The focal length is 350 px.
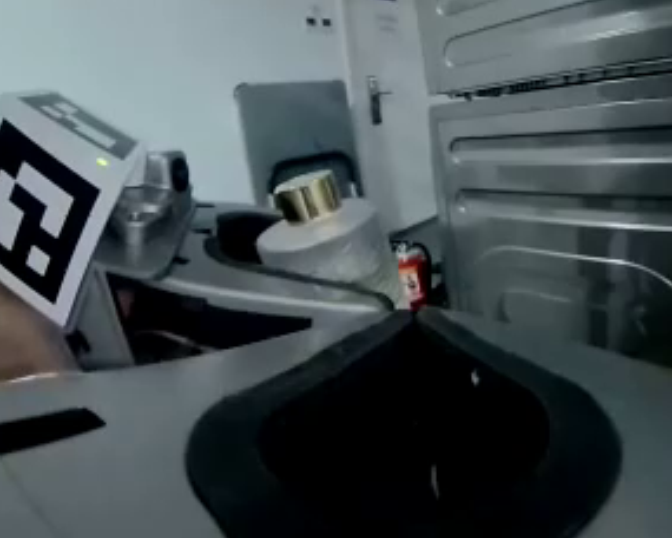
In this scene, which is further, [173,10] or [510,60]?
[173,10]

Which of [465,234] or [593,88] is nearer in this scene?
[593,88]

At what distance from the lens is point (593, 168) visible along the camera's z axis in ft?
1.274

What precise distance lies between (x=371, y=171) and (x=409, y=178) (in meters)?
0.345

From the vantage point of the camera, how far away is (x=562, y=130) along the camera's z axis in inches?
15.75

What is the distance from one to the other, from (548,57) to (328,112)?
1572 mm

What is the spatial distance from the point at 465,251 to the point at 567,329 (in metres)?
0.224

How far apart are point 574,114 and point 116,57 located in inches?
71.42

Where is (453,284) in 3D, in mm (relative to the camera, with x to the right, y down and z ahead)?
(230, 38, 702)

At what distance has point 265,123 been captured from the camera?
5.357ft

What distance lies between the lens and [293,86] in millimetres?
1659

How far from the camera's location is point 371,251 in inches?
6.59

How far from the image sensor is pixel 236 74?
1.653m

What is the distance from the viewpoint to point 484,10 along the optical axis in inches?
15.85

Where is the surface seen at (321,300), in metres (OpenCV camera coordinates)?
(-0.006, 0.013, 0.152)

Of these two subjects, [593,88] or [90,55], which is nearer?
[593,88]

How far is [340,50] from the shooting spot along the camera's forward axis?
6.264 ft

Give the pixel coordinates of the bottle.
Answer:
(310,230)
